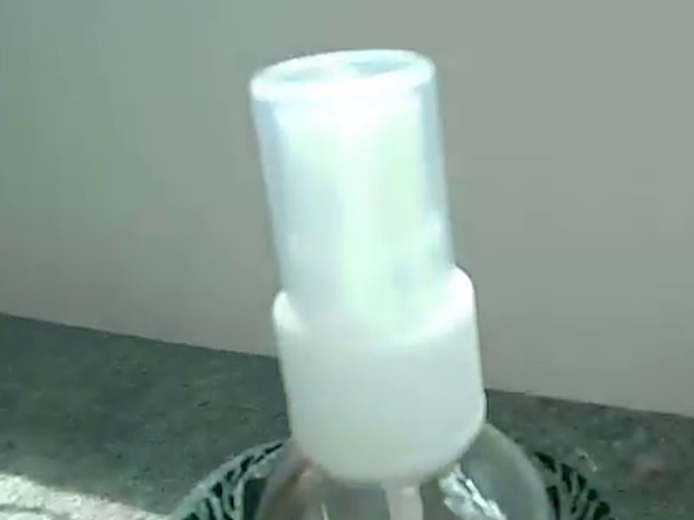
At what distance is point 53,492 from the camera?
11.51 inches

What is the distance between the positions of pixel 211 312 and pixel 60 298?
0.10 metres

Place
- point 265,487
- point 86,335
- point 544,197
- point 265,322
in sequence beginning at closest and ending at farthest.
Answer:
1. point 265,487
2. point 544,197
3. point 265,322
4. point 86,335

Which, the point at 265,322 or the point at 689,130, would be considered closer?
the point at 689,130

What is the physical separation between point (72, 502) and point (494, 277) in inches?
7.07

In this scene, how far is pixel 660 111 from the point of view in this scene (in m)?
0.24

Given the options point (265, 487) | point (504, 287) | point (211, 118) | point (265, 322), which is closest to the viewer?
point (265, 487)

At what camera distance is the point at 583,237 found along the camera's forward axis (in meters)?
0.27

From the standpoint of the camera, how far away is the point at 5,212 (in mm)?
406

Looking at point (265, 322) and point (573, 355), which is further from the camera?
point (265, 322)

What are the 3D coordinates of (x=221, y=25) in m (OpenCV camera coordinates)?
(-0.047, -0.088, 0.299)

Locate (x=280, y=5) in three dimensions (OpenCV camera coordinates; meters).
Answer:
(-0.023, -0.092, 0.284)

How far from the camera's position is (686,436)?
0.26 m

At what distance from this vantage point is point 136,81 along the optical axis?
33.0 centimetres

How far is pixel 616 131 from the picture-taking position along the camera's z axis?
0.25m

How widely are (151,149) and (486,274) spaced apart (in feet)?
0.52

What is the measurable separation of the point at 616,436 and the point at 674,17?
0.487 feet

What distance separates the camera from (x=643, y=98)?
0.24 metres

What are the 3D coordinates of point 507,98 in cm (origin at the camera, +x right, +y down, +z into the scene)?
(5.6, -5.6, 25.9)

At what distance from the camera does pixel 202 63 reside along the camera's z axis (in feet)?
1.02

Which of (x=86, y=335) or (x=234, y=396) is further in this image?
(x=86, y=335)

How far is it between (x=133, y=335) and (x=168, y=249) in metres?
0.06

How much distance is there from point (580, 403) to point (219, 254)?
0.17 meters
